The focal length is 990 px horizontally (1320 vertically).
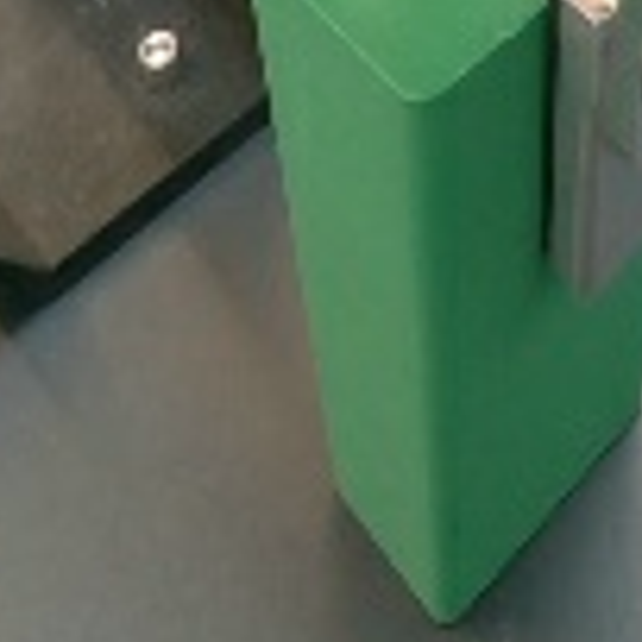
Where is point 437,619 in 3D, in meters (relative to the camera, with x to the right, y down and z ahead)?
(0.022, 0.043, 0.185)

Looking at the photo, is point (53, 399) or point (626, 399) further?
point (53, 399)

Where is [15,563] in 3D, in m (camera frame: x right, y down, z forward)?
(-0.058, 0.036, 0.202)

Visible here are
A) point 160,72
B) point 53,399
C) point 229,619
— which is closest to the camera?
point 229,619

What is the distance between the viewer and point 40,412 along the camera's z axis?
21.8cm

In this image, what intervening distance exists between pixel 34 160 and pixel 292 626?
0.354 ft

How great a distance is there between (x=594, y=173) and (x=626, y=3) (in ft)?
0.070

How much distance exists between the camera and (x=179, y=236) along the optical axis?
0.777 feet

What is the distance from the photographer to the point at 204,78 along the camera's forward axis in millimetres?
251

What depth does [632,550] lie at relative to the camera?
0.187 metres

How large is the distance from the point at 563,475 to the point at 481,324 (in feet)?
0.160

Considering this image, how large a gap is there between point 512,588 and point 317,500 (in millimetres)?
42

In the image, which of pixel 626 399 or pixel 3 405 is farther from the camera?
pixel 3 405

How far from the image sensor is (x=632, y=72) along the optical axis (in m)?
0.121

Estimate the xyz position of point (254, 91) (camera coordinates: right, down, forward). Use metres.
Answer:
(-0.015, -0.042, 0.247)

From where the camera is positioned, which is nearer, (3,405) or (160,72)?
(3,405)

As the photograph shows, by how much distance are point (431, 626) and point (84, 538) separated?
70mm

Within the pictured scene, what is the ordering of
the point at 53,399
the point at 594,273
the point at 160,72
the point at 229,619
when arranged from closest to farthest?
the point at 594,273 < the point at 229,619 < the point at 53,399 < the point at 160,72

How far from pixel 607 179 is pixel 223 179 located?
126mm

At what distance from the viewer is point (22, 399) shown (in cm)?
22.0

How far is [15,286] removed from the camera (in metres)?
0.230

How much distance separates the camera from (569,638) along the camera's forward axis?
0.180 metres

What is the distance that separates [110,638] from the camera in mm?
192
